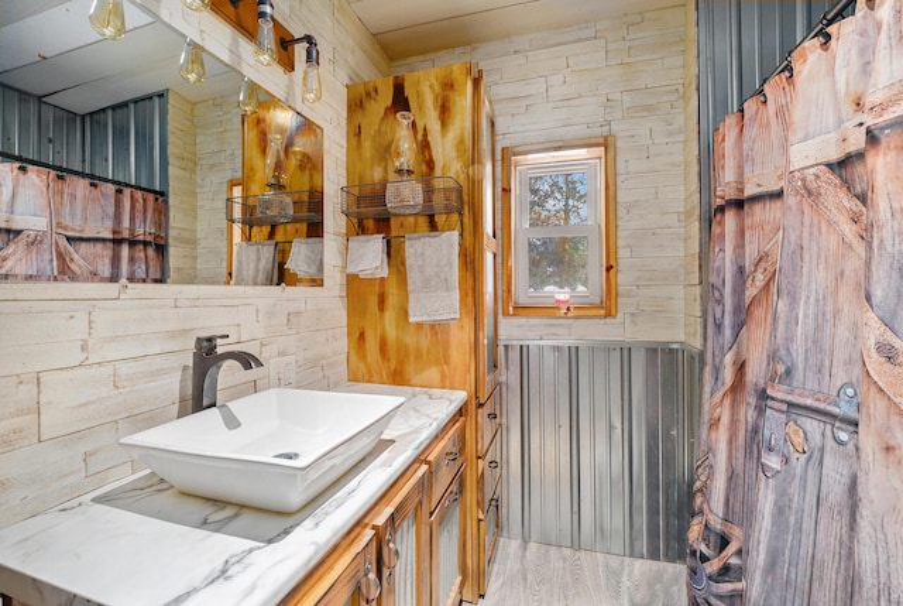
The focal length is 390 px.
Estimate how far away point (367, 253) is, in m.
1.661
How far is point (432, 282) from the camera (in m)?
1.618
